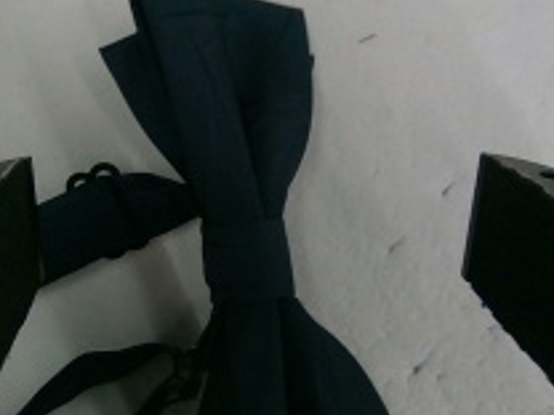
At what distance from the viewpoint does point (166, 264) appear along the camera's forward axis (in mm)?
136

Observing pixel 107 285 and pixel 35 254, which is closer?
pixel 35 254

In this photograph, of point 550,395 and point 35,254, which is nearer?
point 35,254

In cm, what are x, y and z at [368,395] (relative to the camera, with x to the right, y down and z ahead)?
(1.7, 3.6, 11.7)

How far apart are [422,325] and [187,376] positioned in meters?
0.056

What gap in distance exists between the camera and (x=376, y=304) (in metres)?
0.142

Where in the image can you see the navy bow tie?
[233, 219]

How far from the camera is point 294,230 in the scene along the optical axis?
0.464 feet

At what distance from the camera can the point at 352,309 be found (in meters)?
0.141

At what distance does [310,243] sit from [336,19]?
0.058m

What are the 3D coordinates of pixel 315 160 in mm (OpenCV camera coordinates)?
(9, -12, 144)

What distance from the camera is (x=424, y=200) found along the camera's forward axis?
147 mm

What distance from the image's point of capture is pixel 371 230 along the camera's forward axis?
144 mm

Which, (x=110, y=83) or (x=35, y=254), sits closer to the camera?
(x=35, y=254)

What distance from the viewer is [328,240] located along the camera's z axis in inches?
5.61

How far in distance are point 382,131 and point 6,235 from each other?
9.6 centimetres

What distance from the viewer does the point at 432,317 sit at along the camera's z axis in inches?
5.67

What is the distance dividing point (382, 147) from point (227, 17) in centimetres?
5.3
